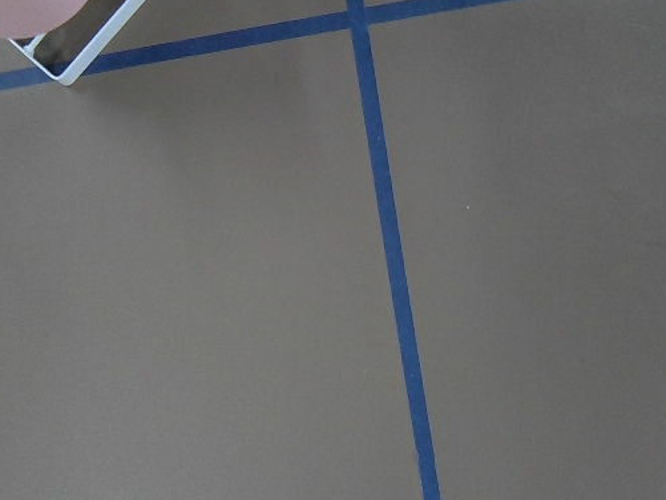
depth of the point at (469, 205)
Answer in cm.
35.6 cm

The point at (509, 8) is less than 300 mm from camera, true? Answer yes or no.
no

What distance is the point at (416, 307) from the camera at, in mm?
356 mm

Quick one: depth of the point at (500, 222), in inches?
14.0 in

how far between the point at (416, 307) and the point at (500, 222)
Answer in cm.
6.7 cm

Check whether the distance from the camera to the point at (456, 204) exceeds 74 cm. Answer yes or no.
no

